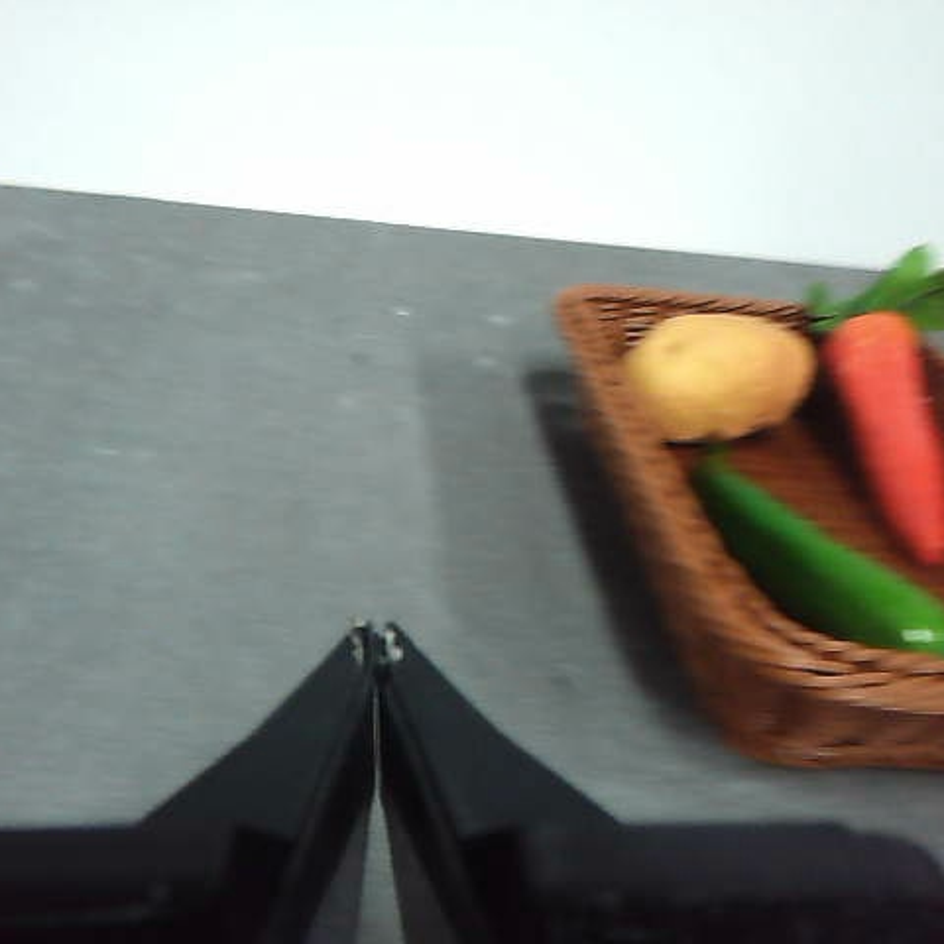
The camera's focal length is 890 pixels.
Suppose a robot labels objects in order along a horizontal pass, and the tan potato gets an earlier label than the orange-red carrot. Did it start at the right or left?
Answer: left
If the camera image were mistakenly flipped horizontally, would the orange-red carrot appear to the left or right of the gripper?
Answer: left
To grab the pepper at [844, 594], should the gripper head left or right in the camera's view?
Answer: right
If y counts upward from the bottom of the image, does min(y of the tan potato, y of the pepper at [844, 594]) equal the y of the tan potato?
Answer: no
